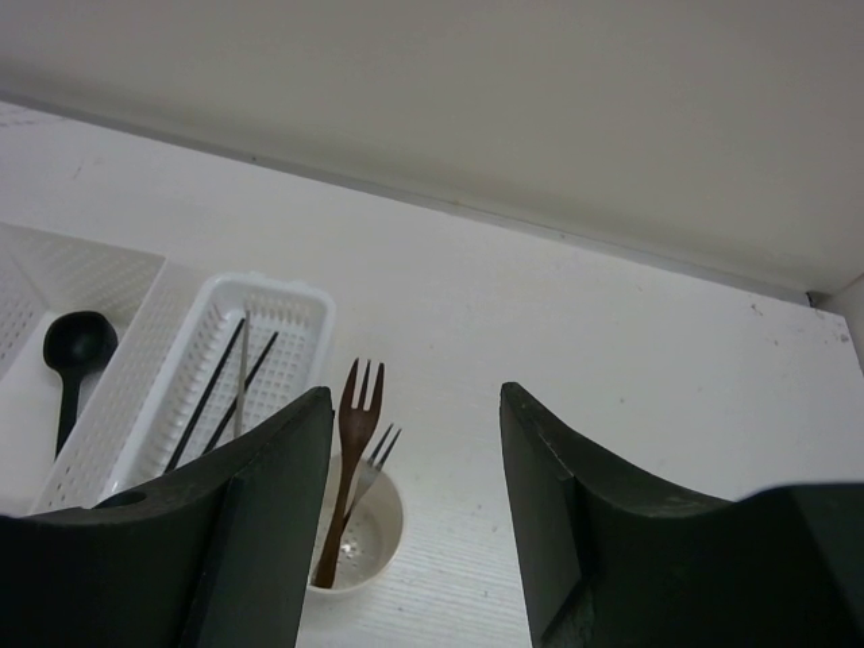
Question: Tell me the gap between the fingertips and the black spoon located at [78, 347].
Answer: It measures 338 millimeters.

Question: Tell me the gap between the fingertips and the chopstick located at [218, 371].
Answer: It measures 306 millimeters.

